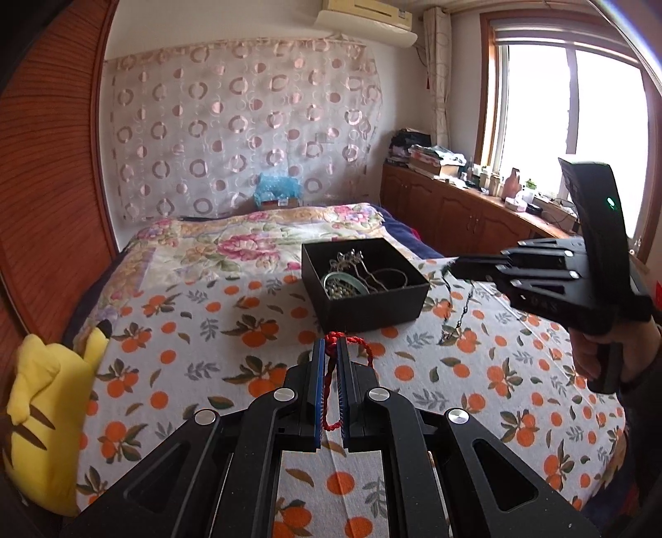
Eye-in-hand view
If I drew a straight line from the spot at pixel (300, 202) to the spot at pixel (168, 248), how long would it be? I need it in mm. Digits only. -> 1311
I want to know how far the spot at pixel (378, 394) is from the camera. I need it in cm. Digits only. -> 7.8
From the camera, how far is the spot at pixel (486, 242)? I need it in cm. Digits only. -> 132.1
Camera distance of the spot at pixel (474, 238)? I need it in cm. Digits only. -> 141.3
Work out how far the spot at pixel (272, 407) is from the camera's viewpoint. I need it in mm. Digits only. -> 70
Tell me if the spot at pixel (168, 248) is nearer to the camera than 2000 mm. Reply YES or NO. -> YES
